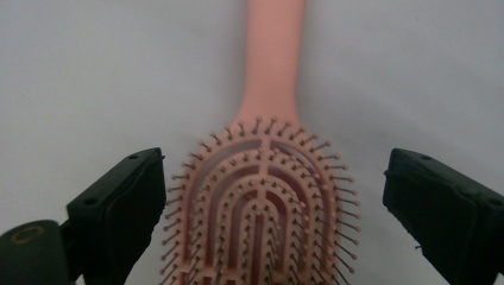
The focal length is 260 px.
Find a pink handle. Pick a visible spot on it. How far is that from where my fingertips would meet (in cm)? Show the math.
Where the fingertips would meet: pixel (271, 162), depth ≈ 11.2 cm
Pink handle: pixel (275, 16), depth ≈ 9.8 cm
Ahead = object depth - fingertip depth = 9.8 - 11.2 = -1.4 cm
Right of the fingertips ≈ 0.0 cm
Down from the fingertips ≈ -5.7 cm
Total distance = √(ahead² + right² + down²) = √((-1.4)² + 0.0² + (-5.7)²) = 5.9 cm
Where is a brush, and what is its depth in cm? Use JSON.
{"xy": [262, 228], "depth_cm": 10.2}
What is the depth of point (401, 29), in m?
0.124
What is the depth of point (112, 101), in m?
0.118
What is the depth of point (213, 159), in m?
0.102
